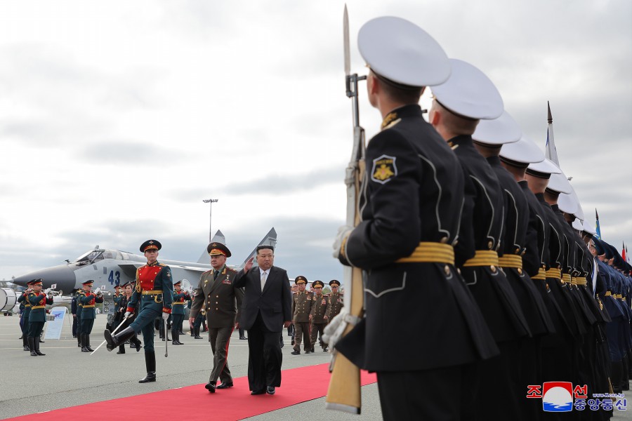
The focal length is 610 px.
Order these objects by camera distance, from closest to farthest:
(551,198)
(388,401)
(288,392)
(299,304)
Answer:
(388,401) < (551,198) < (288,392) < (299,304)

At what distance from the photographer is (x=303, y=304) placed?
1755cm

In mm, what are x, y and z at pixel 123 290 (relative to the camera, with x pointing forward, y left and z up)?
(19359, 6165, -2549)

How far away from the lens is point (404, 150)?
7.87 feet

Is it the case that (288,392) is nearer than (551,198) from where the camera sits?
No

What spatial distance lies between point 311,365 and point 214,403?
202 inches

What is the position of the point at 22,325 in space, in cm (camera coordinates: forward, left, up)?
(1831, 887, -349)

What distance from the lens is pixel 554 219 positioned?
480 centimetres

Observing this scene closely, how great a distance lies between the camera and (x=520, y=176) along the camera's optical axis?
473 centimetres

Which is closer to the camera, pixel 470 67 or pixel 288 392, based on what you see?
pixel 470 67

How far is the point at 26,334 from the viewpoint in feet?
54.7

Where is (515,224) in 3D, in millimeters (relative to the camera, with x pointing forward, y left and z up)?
(3713, -1225, -84)

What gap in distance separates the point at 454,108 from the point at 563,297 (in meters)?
2.17

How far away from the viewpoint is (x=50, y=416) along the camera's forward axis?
20.3 ft

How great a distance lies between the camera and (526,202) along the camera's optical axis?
12.5 ft

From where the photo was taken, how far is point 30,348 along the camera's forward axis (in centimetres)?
1502

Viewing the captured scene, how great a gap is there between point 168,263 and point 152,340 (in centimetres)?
2679

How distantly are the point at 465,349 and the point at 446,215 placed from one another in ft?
1.79

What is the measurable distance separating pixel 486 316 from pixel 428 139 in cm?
108

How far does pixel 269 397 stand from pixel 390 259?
5922 mm

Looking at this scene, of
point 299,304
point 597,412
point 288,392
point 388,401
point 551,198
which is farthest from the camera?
point 299,304

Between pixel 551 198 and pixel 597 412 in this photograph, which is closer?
pixel 597 412

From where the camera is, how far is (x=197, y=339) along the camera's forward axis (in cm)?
2198
